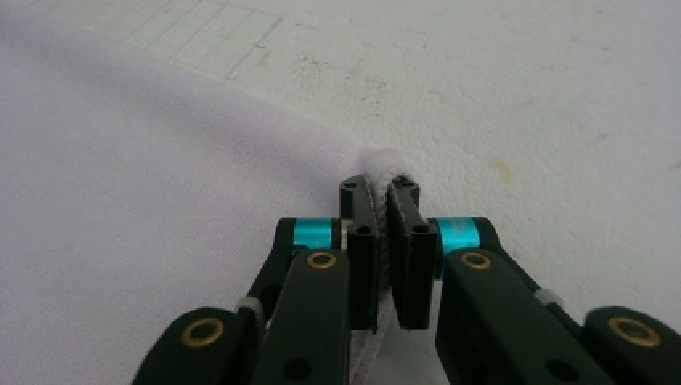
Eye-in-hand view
[request] distance camera the spot at pixel (397, 270)
In m, please. A rough figure will do.
[reply] The depth is 0.08 metres.
[request] Depth-wise, how much farther is the spot at pixel (230, 82) than the spot at pixel (442, 230) in m? A rough figure will do.
[reply] That's about 0.08 metres.
[request] Let me know whether the spot at pixel (240, 101) is farther from the camera than 0.07 metres. Write 1 for yes and 0 for no.
[reply] 1
[request] The spot at pixel (167, 114) is how far from the camera in m? A rough figure will do.
[reply] It's 0.16 metres away.
[request] Can you tell how far the spot at pixel (415, 137) is from the camera in m? A rough figure will do.
[reply] I'd say 0.13 metres.
